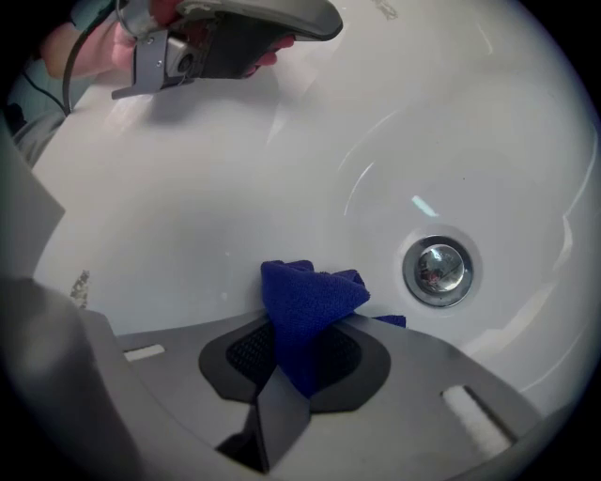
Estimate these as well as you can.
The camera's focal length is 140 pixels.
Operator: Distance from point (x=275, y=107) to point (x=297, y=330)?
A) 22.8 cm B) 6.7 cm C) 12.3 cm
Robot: A) 22.8 cm
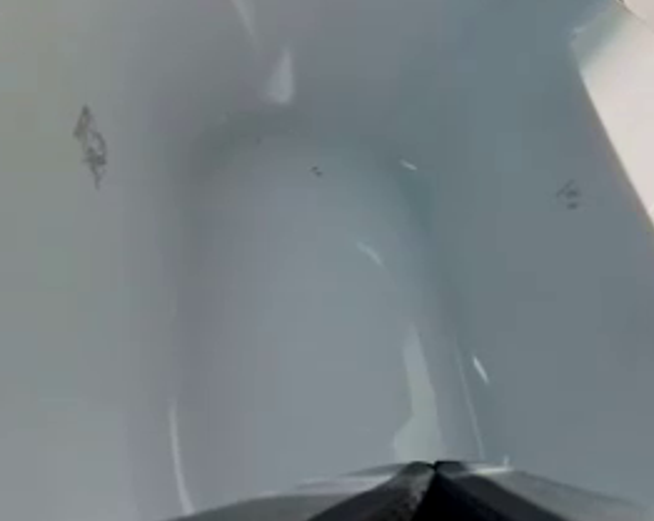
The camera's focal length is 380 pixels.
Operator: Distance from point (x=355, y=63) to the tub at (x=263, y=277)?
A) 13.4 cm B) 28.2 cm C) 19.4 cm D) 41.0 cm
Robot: D) 41.0 cm
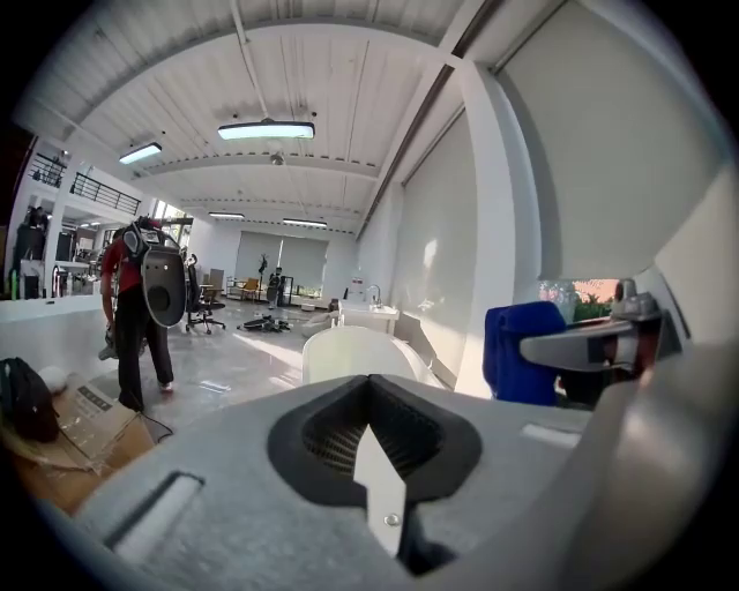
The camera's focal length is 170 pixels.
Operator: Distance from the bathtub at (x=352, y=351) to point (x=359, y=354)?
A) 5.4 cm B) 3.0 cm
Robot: A) 5.4 cm
